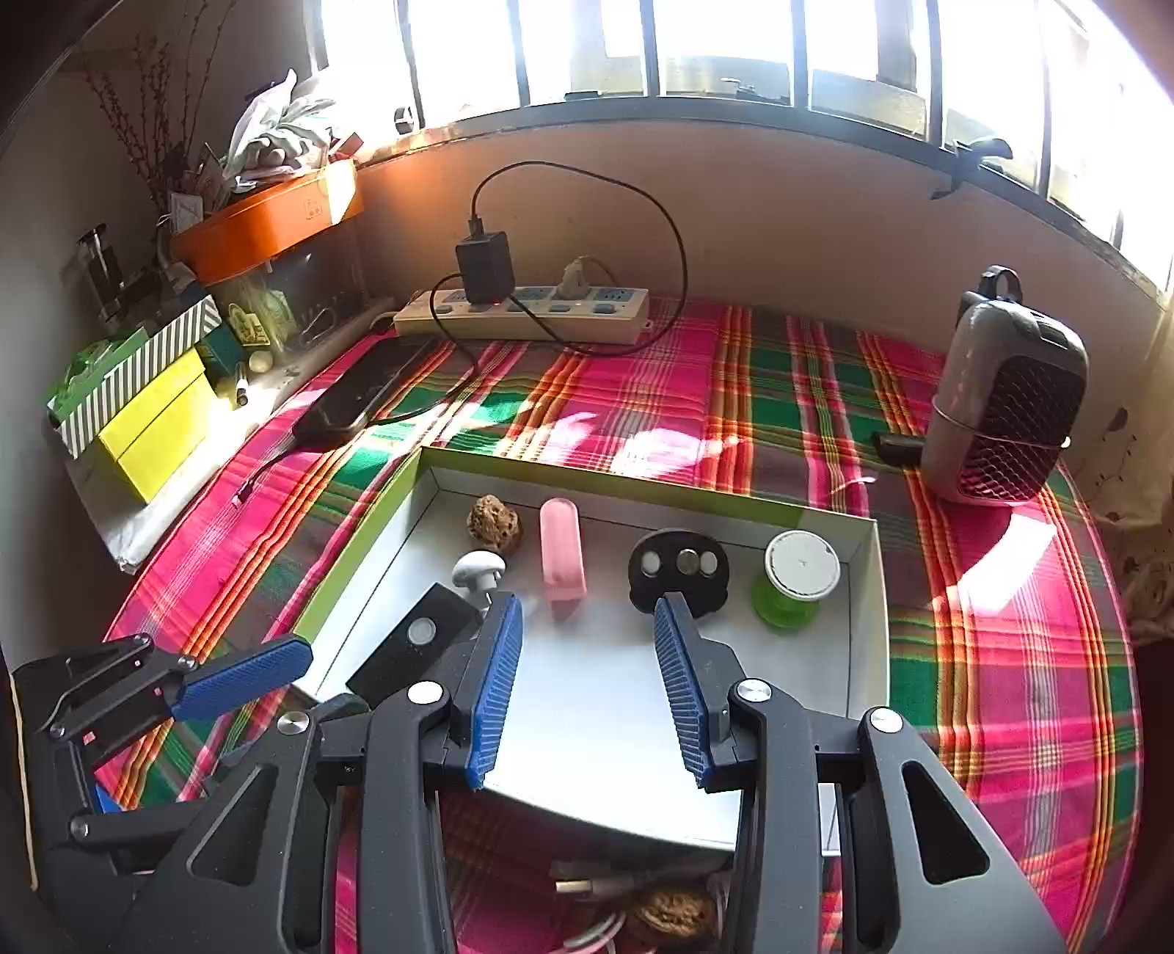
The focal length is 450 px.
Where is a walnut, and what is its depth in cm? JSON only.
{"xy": [496, 520], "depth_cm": 21.1}
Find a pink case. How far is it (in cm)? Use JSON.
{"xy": [562, 547], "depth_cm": 20.1}
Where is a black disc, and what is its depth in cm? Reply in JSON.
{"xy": [679, 569], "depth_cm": 18.6}
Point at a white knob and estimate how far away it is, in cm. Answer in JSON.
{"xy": [479, 569], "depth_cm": 19.8}
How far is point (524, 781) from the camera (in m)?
0.152
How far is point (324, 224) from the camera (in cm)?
38.6
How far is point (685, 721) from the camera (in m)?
0.081
